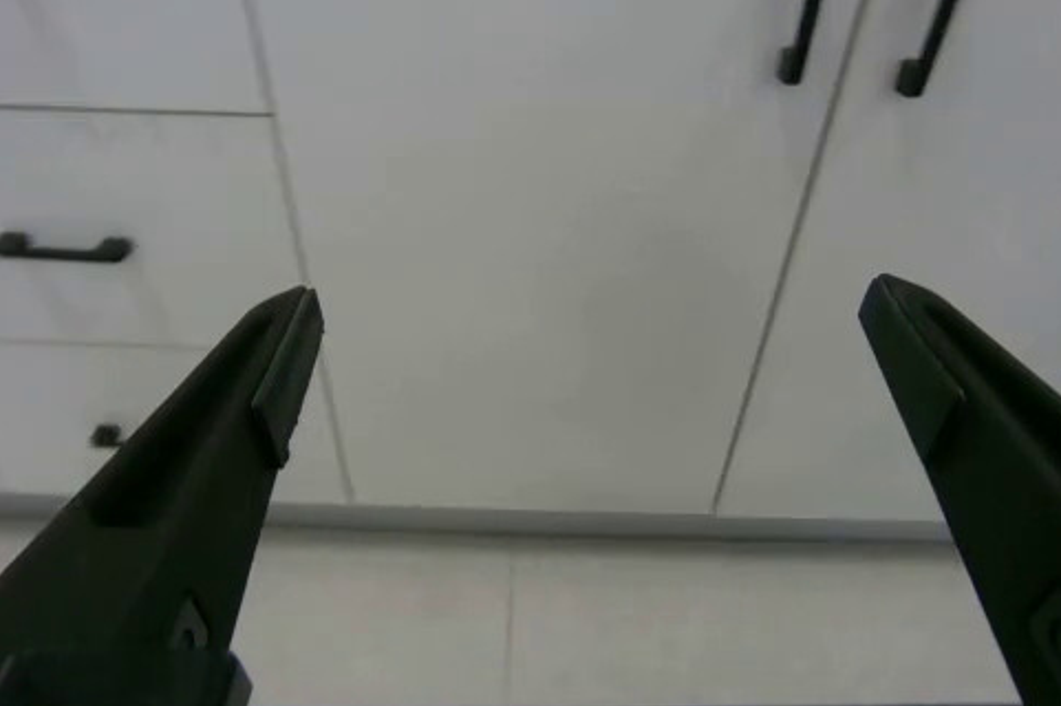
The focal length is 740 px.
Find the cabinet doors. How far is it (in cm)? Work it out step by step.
Position in the image: (526, 232)
Opposite edges: (303, 228), (788, 228)
Size in pixels = 788 - 303 = 485 px
True size ~ 38.3 cm
Depth = focal length * true size / size in pixels = 740 * 38.3 / 485 = 58.4 cm
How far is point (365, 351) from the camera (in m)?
0.657
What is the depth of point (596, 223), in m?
0.574
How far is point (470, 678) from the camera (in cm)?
75.5
